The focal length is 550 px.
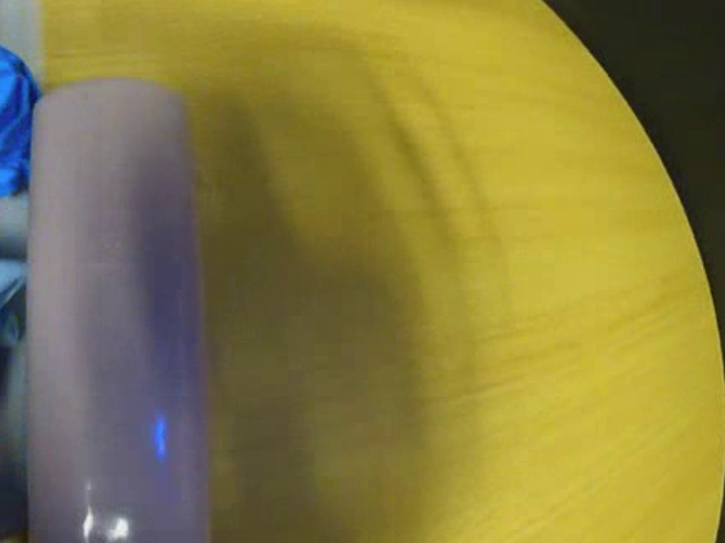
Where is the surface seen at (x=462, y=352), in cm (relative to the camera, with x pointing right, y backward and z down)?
(4.2, -21.3, 3.3)

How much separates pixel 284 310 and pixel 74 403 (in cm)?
10.6

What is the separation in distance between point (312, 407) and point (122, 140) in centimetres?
11.9

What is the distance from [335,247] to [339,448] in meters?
0.080

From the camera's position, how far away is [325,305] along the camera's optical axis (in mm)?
188

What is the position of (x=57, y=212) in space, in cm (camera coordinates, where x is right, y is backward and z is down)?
(-5.5, -8.8, -1.5)

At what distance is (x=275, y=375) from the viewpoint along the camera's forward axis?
0.173 metres

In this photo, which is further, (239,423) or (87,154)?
(239,423)

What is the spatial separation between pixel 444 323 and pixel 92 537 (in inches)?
6.45

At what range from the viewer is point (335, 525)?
17.3cm

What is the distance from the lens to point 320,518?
0.559 feet

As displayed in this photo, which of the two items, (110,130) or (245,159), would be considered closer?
(110,130)

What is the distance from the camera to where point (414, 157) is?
0.223 metres

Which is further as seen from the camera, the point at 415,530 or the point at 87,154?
the point at 415,530

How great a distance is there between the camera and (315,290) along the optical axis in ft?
0.614

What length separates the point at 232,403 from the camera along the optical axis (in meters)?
0.163

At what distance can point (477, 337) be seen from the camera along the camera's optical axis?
218mm
